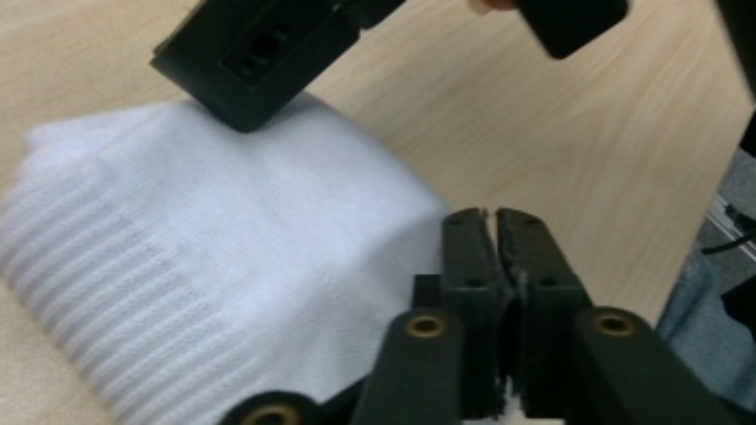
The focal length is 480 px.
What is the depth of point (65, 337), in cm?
8.4
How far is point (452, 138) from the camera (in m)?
0.166
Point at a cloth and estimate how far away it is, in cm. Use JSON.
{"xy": [204, 271], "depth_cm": 8.7}
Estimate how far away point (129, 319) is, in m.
0.082
